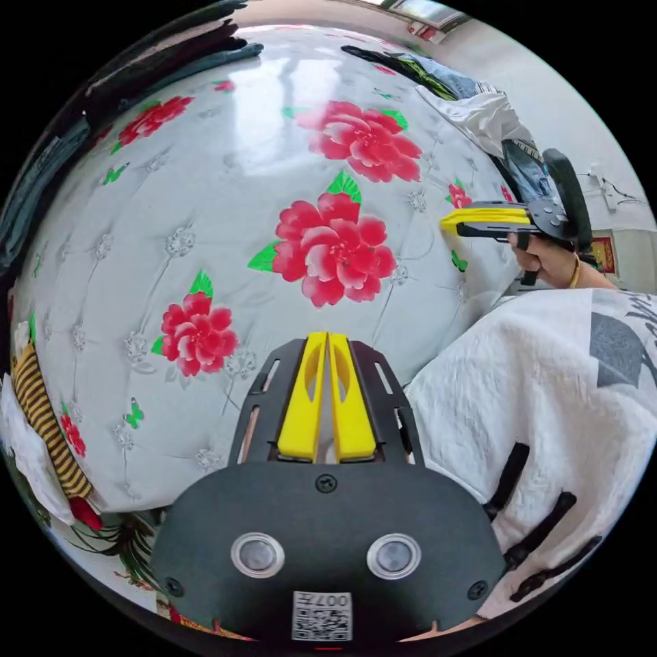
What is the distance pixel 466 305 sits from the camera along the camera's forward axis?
0.263m

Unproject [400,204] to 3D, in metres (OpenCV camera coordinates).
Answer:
(0.098, -0.182, 0.226)

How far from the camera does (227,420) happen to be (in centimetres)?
17.7

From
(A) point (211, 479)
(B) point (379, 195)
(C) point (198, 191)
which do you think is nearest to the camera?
(A) point (211, 479)

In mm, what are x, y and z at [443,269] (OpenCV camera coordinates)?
(167, -94, 247)

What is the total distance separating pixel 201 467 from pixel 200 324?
0.171m

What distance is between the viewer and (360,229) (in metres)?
0.212

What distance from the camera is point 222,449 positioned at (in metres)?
0.173

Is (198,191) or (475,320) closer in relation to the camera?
(198,191)

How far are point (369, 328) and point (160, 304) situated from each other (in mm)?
236

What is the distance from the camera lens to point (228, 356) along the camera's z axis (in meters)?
0.178

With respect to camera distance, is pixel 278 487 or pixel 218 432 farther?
pixel 218 432

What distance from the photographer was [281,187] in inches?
7.22

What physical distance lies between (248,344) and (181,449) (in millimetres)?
158

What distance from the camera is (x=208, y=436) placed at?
6.67 inches

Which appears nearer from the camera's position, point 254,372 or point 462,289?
point 254,372

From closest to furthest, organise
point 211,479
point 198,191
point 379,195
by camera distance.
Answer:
point 211,479 < point 198,191 < point 379,195

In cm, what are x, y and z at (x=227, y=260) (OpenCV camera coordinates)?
(-10.7, -7.6, 17.5)

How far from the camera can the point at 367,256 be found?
21.5 centimetres

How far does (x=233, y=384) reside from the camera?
179 millimetres

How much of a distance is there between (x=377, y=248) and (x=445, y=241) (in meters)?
0.133

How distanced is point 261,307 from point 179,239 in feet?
0.418

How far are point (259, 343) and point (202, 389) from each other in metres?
0.082
